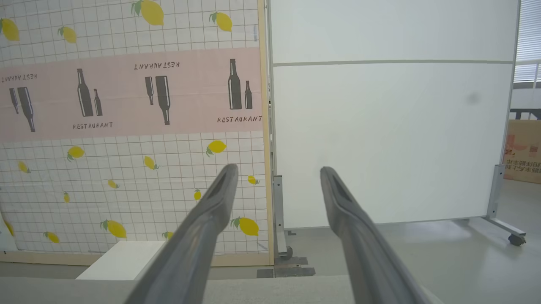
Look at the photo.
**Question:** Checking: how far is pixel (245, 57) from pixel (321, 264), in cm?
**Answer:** 92.7

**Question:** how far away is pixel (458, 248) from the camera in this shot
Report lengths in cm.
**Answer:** 96.0

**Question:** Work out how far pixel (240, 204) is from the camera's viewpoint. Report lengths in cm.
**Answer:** 88.9

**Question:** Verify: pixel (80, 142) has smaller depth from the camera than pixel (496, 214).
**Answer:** Yes.

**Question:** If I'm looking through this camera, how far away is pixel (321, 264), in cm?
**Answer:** 92.8

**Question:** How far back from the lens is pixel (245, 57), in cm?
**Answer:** 78.1

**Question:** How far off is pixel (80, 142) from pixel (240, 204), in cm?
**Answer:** 71.7

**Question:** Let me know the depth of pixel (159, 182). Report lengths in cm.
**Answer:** 87.4

